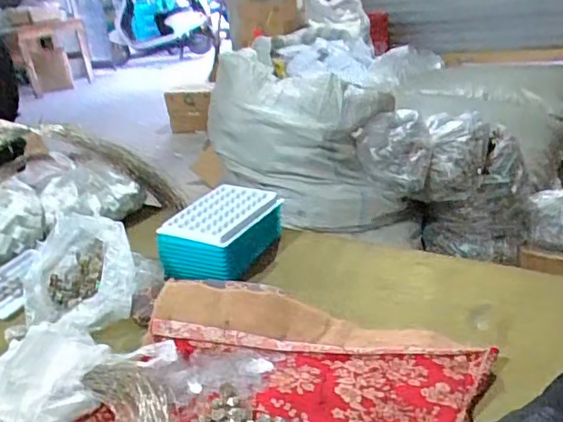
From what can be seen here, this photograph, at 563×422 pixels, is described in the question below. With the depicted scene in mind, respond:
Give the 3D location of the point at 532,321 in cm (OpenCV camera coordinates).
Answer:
(22.1, 9.8, 47.3)

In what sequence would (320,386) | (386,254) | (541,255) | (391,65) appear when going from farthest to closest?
(391,65) → (541,255) → (386,254) → (320,386)

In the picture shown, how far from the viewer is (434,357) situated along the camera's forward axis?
42.4 cm

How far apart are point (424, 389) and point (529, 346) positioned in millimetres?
115

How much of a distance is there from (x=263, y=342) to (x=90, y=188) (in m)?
0.40

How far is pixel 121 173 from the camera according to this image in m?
0.77

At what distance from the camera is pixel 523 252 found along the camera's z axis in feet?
5.25

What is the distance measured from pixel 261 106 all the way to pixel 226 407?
136.0 centimetres

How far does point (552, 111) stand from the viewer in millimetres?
2518

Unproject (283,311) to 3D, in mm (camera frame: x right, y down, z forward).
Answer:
(2, 90, 481)

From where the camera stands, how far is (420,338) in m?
0.44

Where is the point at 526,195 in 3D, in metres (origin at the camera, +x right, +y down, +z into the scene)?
(0.773, -0.050, 1.696)

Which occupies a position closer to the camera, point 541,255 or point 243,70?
point 541,255

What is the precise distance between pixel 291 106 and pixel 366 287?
1137 mm

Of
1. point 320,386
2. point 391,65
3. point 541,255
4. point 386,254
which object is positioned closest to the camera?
point 320,386

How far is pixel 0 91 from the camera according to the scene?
5.552 feet

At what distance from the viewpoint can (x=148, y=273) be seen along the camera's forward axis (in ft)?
1.93

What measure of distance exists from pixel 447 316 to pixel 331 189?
1159 millimetres

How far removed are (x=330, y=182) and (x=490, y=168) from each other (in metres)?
0.47

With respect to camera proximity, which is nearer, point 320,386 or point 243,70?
point 320,386

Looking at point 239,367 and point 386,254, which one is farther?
point 386,254

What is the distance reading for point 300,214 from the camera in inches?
65.86

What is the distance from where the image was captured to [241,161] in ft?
5.91
